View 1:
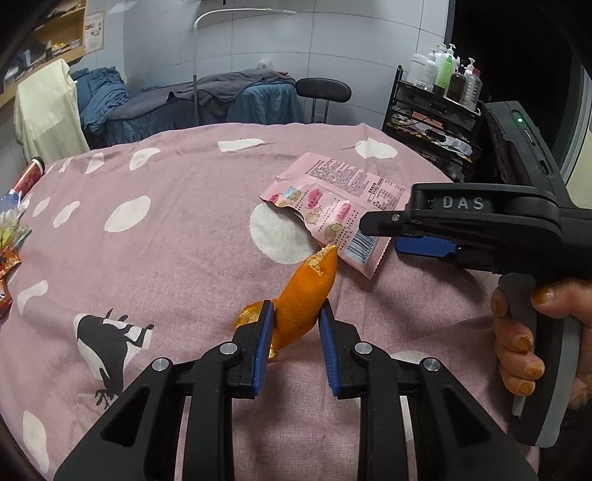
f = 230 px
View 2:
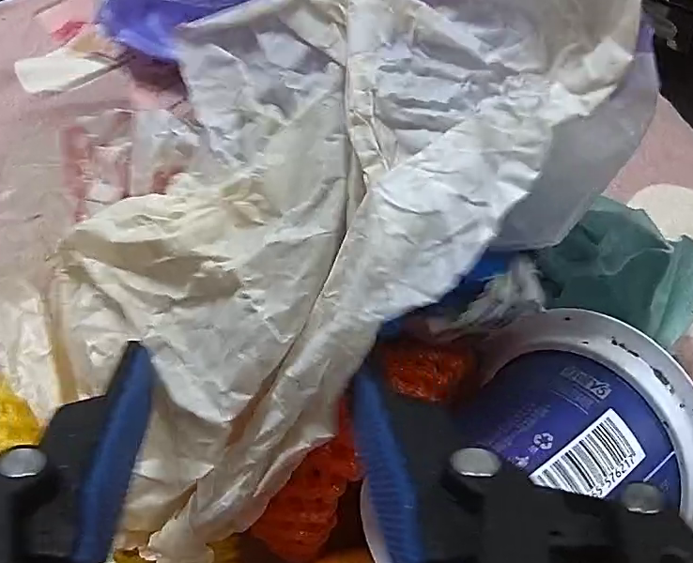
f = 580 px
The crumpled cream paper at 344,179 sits 4.3 in from the camera.
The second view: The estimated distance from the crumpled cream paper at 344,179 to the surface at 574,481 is 3.2 in.
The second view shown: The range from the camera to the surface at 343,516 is 6.0 in.
